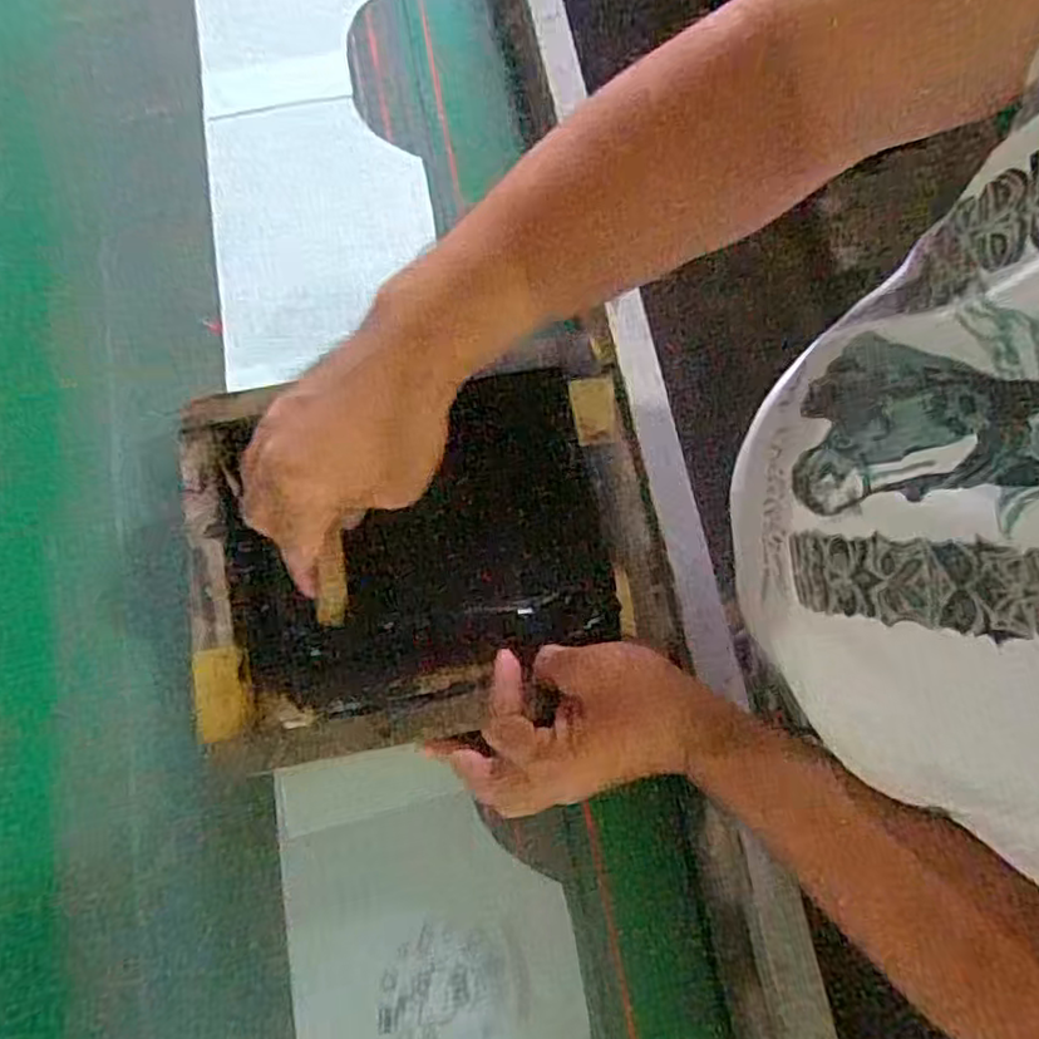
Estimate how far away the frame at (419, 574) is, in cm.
53.0
